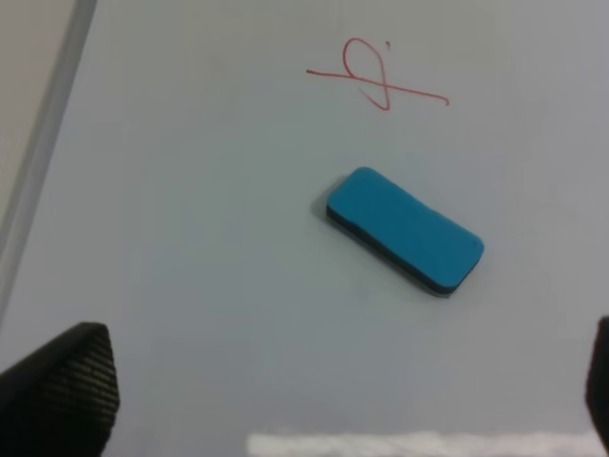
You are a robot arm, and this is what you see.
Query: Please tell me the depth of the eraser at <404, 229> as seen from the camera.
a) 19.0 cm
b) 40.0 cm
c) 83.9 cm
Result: b
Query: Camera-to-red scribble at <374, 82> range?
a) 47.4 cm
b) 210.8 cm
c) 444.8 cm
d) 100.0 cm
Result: a
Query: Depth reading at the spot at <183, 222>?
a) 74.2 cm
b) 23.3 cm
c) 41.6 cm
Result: c
